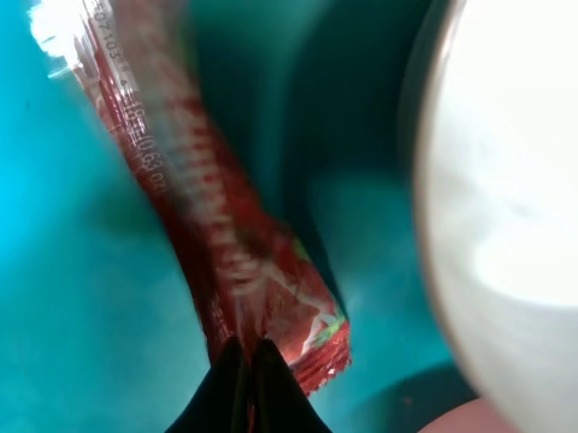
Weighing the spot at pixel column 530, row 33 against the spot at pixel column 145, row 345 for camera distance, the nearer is the spot at pixel column 530, row 33.
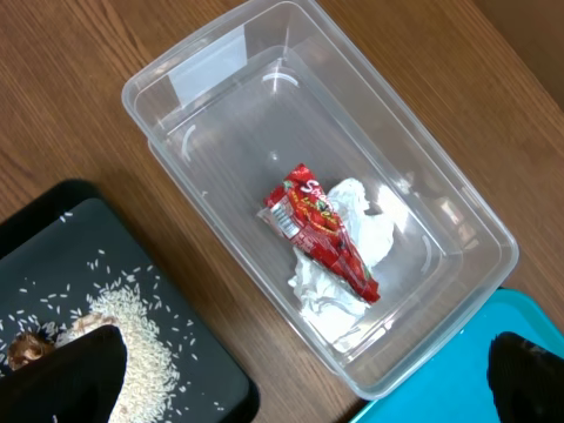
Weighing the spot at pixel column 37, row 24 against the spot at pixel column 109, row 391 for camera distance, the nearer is the spot at pixel column 109, row 391.
